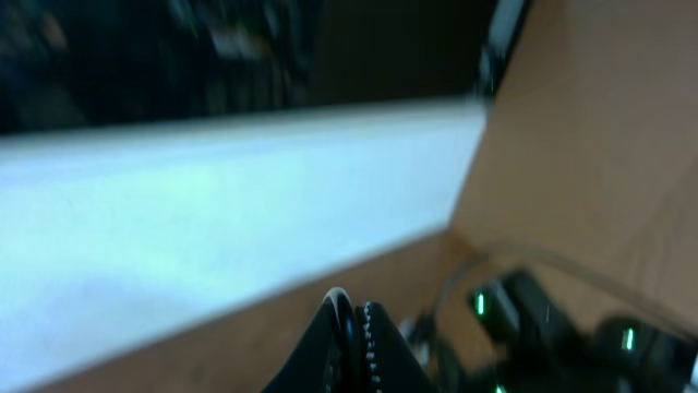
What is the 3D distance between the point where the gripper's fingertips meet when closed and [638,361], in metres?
0.255

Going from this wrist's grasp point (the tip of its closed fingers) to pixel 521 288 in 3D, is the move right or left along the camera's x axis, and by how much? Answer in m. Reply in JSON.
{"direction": "right", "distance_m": 0.150}

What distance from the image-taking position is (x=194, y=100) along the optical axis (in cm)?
52.0

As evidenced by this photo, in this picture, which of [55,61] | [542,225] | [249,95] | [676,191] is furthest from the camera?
[542,225]

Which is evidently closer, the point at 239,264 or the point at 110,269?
the point at 110,269

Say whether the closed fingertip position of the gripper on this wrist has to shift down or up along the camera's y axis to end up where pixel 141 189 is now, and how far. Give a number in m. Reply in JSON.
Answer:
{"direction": "up", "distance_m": 0.044}

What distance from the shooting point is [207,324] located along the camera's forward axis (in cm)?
66.7

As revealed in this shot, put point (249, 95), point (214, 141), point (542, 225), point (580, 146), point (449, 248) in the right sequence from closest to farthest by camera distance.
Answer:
point (214, 141)
point (249, 95)
point (580, 146)
point (542, 225)
point (449, 248)

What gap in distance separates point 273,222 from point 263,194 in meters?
0.073

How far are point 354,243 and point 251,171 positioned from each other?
38.8cm

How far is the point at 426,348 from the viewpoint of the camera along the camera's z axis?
368mm

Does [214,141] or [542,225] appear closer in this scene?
[214,141]

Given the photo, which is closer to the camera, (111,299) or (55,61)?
(55,61)

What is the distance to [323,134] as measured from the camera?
640 millimetres

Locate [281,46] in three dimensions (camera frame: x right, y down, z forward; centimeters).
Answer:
(-11.0, -23.8, 55.7)

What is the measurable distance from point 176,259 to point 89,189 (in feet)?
0.606

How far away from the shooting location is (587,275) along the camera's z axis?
0.827m

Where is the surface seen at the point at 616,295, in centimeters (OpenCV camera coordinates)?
(59.5, 22.0, 78.6)

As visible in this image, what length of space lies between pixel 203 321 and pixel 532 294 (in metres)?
0.591

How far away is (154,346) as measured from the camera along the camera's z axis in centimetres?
61.3

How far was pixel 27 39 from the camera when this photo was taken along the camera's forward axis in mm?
385

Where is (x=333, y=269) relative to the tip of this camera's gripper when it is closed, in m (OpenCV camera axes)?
(-0.043, 0.139, 0.757)

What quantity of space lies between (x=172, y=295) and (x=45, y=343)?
177mm

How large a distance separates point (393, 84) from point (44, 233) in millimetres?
628

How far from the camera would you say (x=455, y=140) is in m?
0.923

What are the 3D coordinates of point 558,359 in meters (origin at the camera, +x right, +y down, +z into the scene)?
(0.166, 0.130, 0.281)

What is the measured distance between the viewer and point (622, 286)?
0.773 m
